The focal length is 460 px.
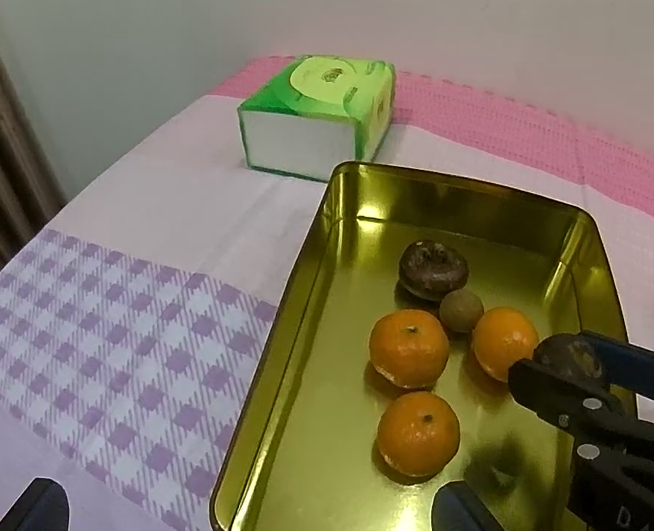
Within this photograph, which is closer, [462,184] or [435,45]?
[462,184]

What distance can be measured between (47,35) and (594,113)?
89.0cm

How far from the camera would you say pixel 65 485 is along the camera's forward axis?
19.1 centimetres

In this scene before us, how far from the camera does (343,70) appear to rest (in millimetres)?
378

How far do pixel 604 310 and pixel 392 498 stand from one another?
0.527 ft

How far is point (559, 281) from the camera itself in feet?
0.959

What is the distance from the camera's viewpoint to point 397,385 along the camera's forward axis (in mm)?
226

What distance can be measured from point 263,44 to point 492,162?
0.362 meters

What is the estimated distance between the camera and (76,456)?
20.3 cm

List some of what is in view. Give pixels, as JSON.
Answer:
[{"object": "gold metal tray", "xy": [284, 385]}]

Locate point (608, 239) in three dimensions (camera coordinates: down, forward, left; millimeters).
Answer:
(-33, 330, -233)

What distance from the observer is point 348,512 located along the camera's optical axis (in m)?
0.189

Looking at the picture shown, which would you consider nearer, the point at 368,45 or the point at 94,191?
the point at 94,191

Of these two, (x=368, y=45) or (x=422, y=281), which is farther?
(x=368, y=45)

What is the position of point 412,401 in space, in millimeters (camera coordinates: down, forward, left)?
(60, 200, -40)

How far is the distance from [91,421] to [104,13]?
0.689 metres

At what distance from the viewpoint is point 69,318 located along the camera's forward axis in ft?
0.890

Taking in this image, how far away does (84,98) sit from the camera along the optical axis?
0.777 metres
